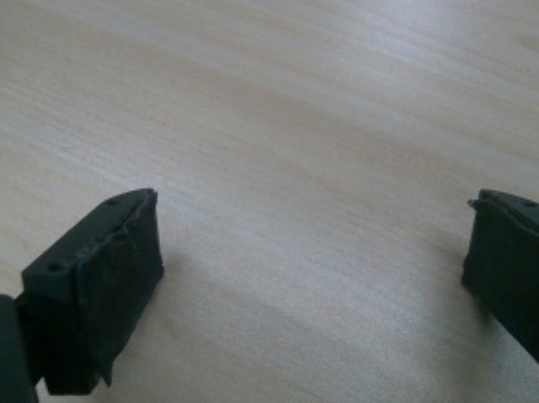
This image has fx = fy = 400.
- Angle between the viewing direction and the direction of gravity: 26 deg
